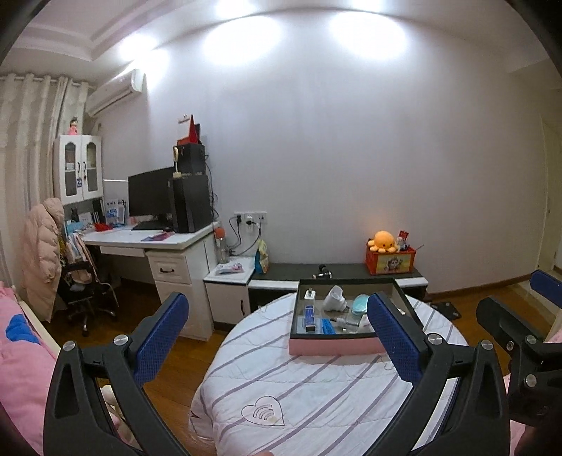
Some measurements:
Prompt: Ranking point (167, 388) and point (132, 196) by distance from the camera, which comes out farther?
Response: point (132, 196)

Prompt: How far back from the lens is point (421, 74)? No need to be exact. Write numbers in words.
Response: one hundred eight centimetres

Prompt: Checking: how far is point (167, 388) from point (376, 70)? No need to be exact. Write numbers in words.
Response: two hundred fifty-three centimetres

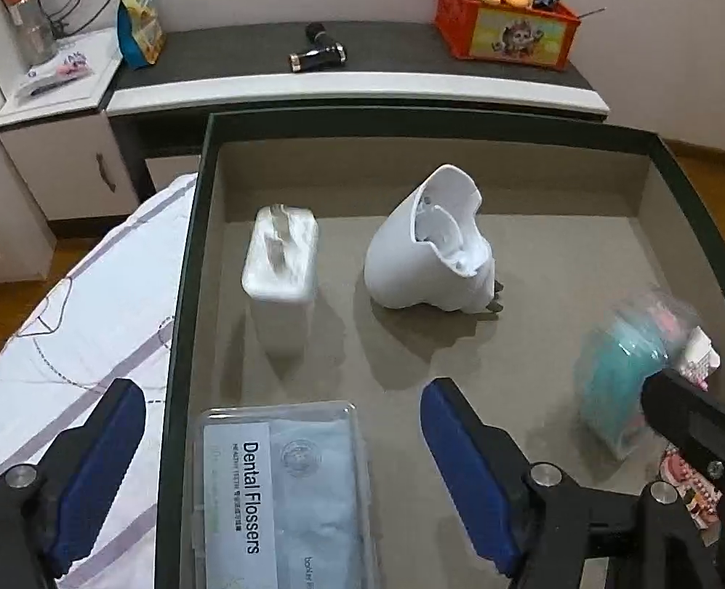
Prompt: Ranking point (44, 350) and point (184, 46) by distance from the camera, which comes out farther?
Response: point (184, 46)

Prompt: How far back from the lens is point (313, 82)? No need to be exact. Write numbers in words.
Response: eighty-four centimetres

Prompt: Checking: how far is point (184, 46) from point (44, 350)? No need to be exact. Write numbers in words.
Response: one hundred one centimetres

